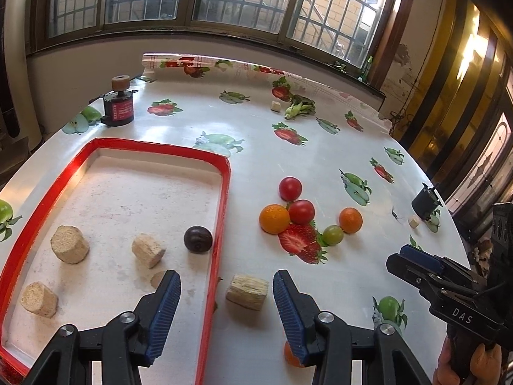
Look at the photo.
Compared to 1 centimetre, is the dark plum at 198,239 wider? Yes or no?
yes
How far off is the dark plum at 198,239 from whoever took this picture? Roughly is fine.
20 centimetres
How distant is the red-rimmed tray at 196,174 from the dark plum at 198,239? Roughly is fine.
12 centimetres
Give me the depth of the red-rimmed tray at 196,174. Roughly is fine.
29 centimetres
